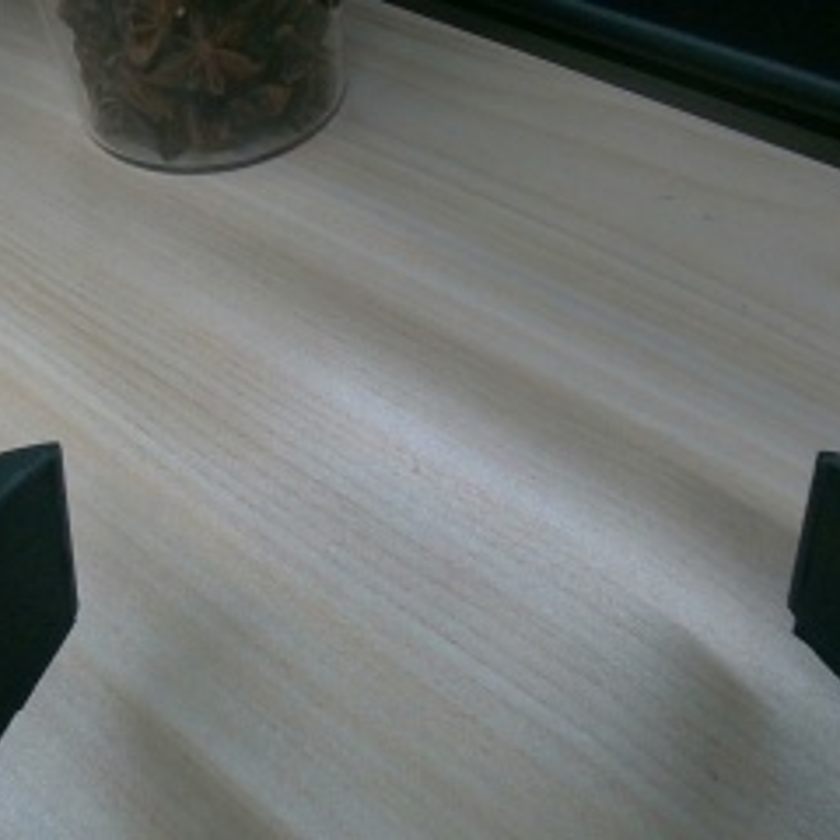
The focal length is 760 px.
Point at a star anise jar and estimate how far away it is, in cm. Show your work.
Position in the image: (211, 75)
Opposite edges: (82, 85), (341, 85)
Size in pixels = 341 - 82 = 259 px
Real size: about 5.6 cm
Depth = focal length * real size / size in pixels = 760 * 5.6 / 259 = 16.4 cm
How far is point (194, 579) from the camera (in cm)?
11.4
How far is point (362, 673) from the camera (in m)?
0.105
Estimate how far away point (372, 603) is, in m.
0.111
